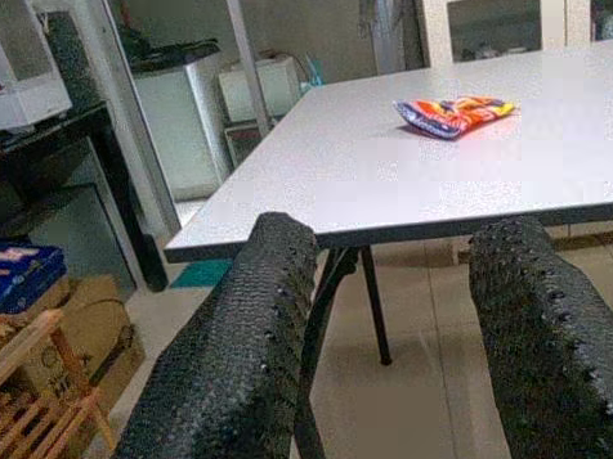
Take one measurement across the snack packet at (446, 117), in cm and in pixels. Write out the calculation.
Real size ≈ 12.5 cm
Edge pixels: (407, 121), (508, 113)
Size in pixels = sqrt((508 - 407)^2 + (121 - 113)^2) = 101 px
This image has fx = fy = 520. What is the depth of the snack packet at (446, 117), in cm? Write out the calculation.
Distance = focal length * real size / size in pixels = 520 * 12.5 / 101 = 64.4 cm
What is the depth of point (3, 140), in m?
1.158
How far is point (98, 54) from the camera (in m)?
1.653
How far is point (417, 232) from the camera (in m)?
0.440
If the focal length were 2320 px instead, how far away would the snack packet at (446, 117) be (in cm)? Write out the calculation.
Distance = focal length * real size / size in pixels = 2320 * 12.5 / 101 = 287.1 cm
